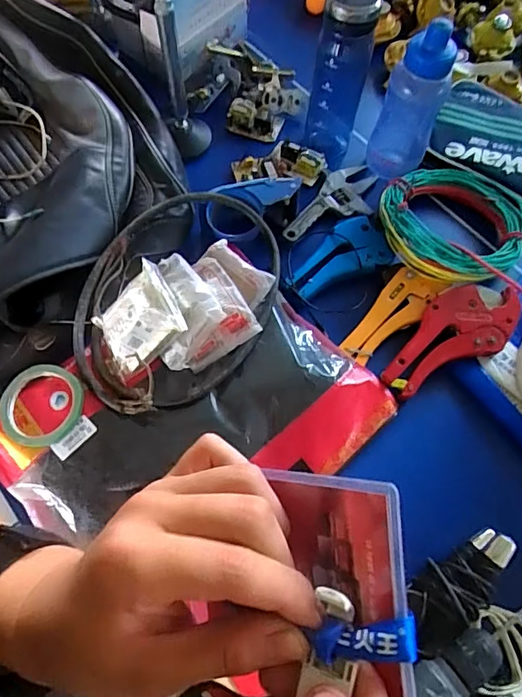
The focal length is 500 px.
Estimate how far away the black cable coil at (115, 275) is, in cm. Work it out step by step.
Opposite edges: (180, 194), (179, 408)
True size ≈ 27.0 cm
Size in the image = √((180 - 179)² + (408 - 194)²) = 214 px
Depth = focal length × true size / size in the image = 500 × 27.0 / 214 = 63.1 cm
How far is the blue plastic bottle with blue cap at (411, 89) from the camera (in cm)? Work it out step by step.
Opposite edges: (442, 17), (387, 180)
True size ≈ 24.6 cm
Size in the image = √((442 - 387)² + (180 - 17)²) = 172 px
Depth = focal length × true size / size in the image = 500 × 24.6 / 172 = 71.5 cm
